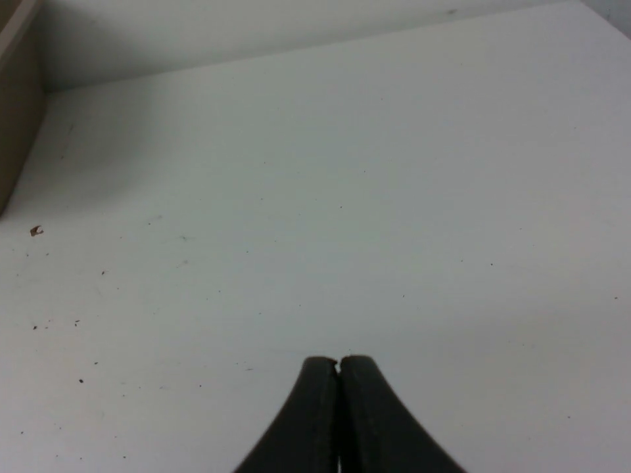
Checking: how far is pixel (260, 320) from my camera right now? 30.7 centimeters
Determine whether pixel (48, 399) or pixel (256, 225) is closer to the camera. pixel (48, 399)
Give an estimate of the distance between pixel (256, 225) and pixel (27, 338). 14.0 centimeters
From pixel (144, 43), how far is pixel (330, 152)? 23.2 centimeters
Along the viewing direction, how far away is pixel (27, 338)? 31.9 centimeters
